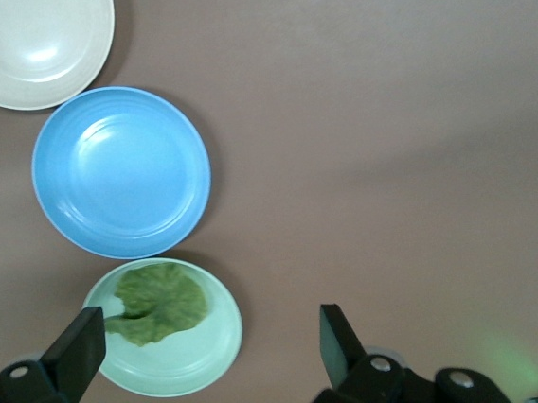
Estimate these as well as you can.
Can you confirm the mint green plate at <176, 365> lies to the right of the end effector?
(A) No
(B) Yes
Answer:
(A)
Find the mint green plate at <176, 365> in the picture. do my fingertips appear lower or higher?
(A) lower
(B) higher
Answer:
(B)
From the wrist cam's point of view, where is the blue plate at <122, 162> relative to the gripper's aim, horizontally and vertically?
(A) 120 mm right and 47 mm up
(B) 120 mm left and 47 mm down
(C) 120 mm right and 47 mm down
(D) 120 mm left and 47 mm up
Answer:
(D)
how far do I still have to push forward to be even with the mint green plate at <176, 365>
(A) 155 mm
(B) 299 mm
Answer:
(B)
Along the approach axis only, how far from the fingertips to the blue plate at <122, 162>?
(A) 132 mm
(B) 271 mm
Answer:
(B)
